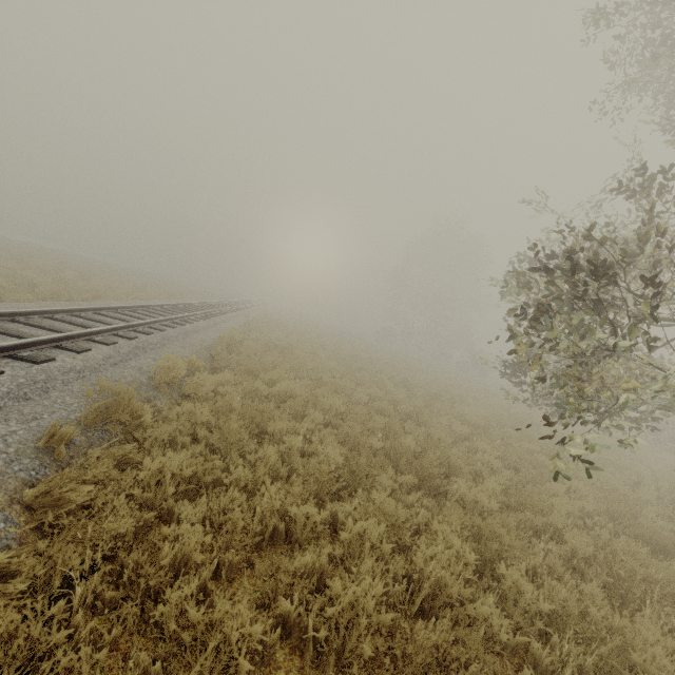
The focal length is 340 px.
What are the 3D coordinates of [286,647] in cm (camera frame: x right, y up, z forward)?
(-44, -269, 294)

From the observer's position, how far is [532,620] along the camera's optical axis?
13.1 ft

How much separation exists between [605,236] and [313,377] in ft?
29.1

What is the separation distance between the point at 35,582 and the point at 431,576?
11.4 ft

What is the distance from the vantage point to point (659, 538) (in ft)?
20.4

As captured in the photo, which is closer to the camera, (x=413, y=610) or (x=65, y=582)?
(x=65, y=582)

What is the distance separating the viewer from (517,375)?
12.1 meters

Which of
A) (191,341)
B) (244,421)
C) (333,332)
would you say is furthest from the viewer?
(333,332)

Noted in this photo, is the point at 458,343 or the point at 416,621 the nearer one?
the point at 416,621

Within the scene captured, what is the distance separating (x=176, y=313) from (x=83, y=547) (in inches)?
528

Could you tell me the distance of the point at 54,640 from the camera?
2141 millimetres

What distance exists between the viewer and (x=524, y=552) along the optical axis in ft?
15.3

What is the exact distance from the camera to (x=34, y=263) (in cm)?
1855

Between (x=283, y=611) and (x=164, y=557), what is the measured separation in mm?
1189

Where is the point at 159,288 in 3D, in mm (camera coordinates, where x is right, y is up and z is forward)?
(-14999, 4139, 28484)

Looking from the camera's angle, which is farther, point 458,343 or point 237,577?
point 458,343

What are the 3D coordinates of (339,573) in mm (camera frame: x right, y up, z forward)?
(16, -2406, 3445)

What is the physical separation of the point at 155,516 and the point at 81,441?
1.36m

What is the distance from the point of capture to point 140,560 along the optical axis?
3146mm

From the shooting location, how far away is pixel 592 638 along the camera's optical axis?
3.64 meters

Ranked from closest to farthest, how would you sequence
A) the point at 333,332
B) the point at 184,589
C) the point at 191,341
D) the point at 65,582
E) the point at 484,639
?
the point at 184,589, the point at 65,582, the point at 484,639, the point at 191,341, the point at 333,332

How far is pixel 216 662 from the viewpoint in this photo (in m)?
2.46

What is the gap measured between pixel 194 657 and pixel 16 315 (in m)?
8.27
